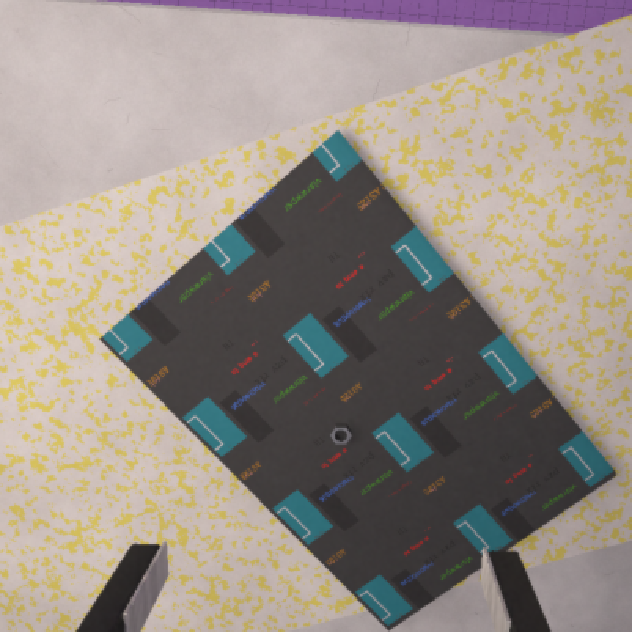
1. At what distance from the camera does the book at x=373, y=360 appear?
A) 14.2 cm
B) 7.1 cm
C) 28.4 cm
C)
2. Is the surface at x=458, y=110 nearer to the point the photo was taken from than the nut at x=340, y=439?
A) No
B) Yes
B)
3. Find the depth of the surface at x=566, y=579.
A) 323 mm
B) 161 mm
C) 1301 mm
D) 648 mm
A)
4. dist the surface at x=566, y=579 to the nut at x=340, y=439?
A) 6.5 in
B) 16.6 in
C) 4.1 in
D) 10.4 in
A)
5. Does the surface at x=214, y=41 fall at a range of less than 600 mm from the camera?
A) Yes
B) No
A)
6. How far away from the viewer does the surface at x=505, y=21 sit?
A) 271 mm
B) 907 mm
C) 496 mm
B)
